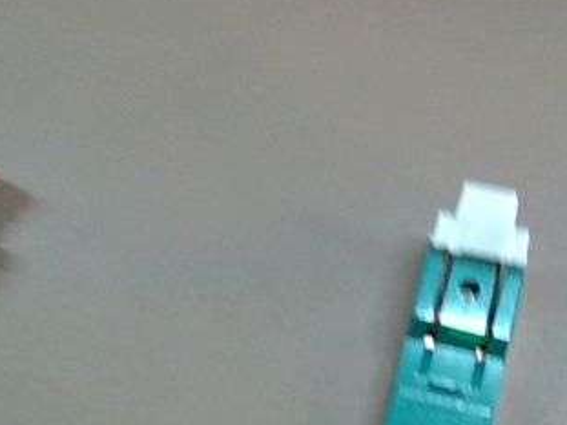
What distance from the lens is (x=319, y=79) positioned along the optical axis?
37.1 cm

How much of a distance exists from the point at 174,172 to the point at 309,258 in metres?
0.08

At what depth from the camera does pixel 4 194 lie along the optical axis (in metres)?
0.38

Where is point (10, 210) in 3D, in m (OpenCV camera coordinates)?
(-0.132, 0.000, 0.374)

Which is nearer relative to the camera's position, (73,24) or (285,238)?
(285,238)

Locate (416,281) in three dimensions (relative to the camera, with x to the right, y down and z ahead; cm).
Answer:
(6.3, 3.2, 32.6)

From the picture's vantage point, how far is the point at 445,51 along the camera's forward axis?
36.5 centimetres

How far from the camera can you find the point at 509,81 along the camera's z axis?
0.35 metres

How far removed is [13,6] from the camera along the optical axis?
41.6cm

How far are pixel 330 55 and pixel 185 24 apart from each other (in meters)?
0.08

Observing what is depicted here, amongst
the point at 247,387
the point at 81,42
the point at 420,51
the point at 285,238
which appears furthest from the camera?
the point at 81,42

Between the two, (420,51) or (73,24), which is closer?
(420,51)

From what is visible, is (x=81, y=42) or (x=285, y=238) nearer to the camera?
(x=285, y=238)

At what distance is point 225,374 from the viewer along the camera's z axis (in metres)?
0.33

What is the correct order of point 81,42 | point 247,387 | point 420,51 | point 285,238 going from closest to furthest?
point 247,387 → point 285,238 → point 420,51 → point 81,42

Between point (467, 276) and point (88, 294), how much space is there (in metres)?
0.18

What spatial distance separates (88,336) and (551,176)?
0.765 ft

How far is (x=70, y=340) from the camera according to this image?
34.5 cm

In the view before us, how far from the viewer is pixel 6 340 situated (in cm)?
35.0

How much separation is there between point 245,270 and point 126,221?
2.55 inches

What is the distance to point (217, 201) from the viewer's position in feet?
1.17

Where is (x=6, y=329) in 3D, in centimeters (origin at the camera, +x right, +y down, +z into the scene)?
(-12.8, 5.5, 35.2)

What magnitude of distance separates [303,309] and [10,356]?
0.14 meters
